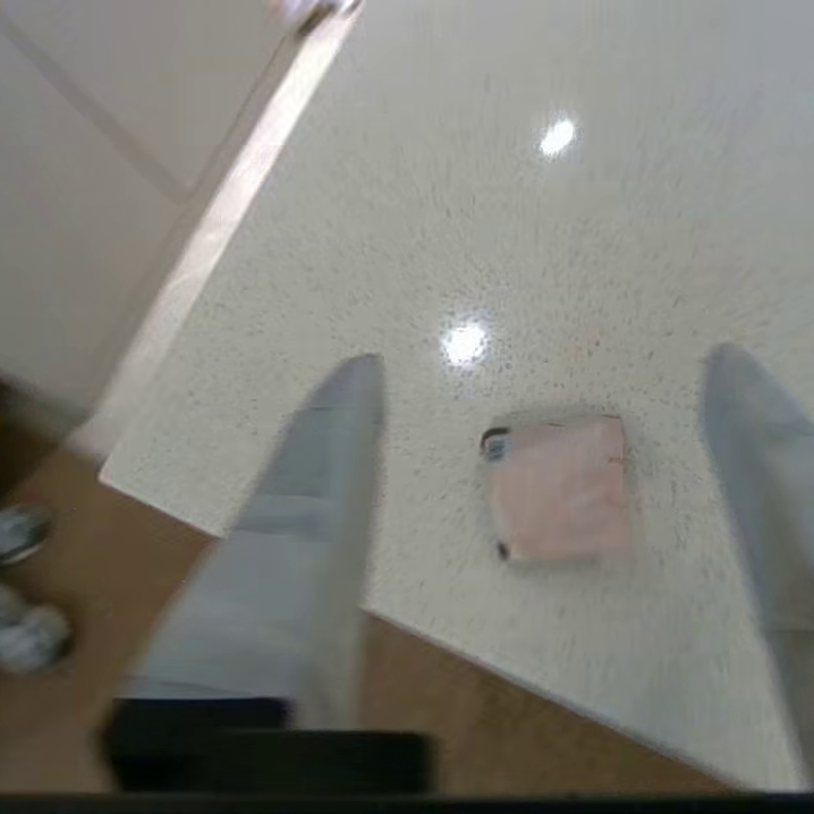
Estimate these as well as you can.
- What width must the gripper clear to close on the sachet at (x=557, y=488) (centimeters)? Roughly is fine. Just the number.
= 8
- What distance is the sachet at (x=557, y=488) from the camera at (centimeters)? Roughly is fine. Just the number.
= 41
